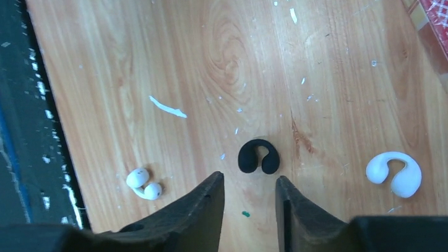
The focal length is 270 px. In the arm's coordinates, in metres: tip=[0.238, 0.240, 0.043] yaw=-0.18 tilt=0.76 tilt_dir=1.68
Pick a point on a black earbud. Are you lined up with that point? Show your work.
Black earbud: at (248, 158)
Spot straight below the gripper: (259, 170)
Offset right in the image ≈ -0.007 m
Offset up in the image ≈ 0.008 m
Image right, in the arm's axes = (cos(yaw), sin(yaw)) = (cos(-0.18), sin(-0.18)) = (0.984, -0.179)
Image up, in the arm's axes = (-sin(yaw), cos(yaw)) = (0.179, 0.984)
Move = offset right × image right + offset up × image up = -0.007 × (0.984, -0.179) + 0.008 × (0.179, 0.984) = (-0.005, 0.009) m
Goal = tip + move = (0.238, 0.240) + (-0.005, 0.009) = (0.233, 0.249) m
Length of the move = √((-0.005)² + 0.009²) = 0.010 m
Lined up (within 0.02 m)? 0.010 < 0.02, so yes
